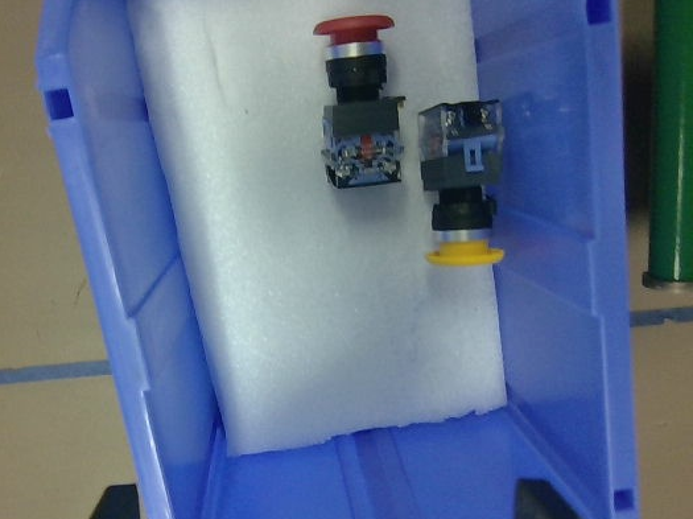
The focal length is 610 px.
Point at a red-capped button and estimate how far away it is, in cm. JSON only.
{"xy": [363, 27], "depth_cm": 28.0}
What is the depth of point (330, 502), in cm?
30.5
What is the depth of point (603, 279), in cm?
22.5
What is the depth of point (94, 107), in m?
0.23
